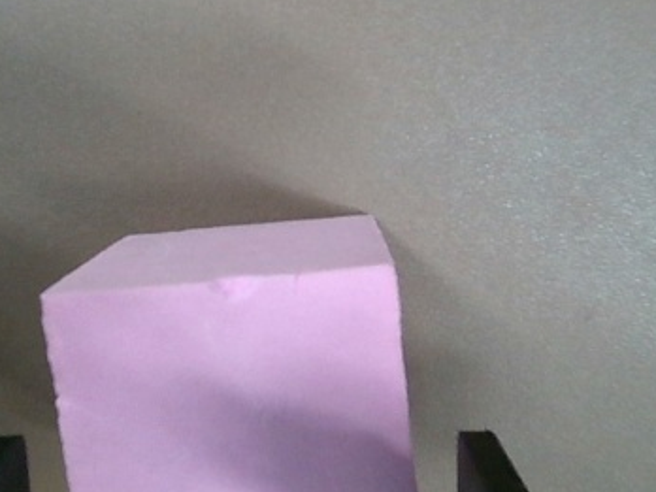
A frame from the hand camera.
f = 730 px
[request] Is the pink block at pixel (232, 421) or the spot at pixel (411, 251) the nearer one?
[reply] the pink block at pixel (232, 421)
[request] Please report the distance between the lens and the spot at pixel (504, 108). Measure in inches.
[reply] 7.0 inches
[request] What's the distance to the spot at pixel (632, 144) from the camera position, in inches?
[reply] 7.1 inches
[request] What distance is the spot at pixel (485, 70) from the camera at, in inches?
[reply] 6.9 inches
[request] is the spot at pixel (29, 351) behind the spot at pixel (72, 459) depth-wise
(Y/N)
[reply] Y
